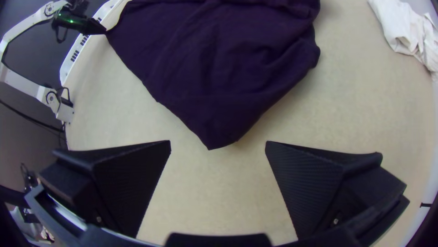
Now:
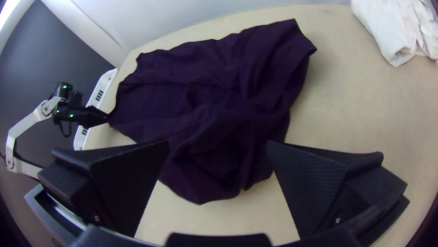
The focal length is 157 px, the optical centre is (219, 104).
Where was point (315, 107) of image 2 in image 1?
[322, 43]
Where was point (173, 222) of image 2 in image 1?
[159, 129]
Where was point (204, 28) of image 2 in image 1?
out of view
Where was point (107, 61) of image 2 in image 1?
out of view
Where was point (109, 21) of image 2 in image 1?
out of view
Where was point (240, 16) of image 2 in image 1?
out of view
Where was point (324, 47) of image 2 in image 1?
[336, 10]
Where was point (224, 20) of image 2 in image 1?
out of view
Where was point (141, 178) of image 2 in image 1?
on the gripper
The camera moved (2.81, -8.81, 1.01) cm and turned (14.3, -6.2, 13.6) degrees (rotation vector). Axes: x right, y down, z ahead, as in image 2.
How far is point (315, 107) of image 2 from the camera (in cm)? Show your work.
In image 1: (322, 43)
Lens distortion: too large to triangulate
Depth ≈ 18.7 cm
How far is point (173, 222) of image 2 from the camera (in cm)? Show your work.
In image 1: (159, 129)
Lens distortion: too large to triangulate
Depth ≈ 19.9 cm
